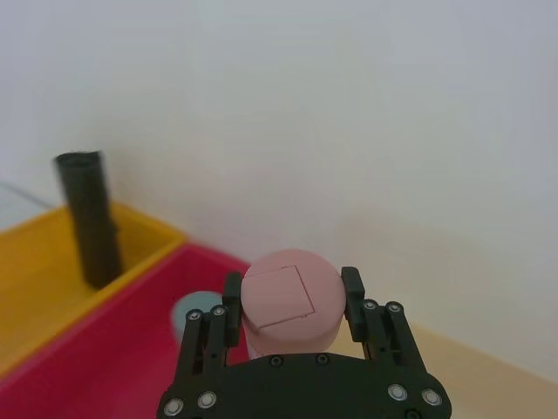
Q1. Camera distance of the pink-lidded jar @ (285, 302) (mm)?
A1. About 158 mm

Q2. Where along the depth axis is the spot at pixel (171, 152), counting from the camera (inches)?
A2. About 14.8 in

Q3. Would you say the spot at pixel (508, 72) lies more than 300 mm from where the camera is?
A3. No

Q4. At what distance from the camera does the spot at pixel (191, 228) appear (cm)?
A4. About 41.2 cm

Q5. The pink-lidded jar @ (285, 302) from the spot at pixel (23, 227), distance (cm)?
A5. About 37.9 cm

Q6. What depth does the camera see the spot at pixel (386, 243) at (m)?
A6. About 0.299 m

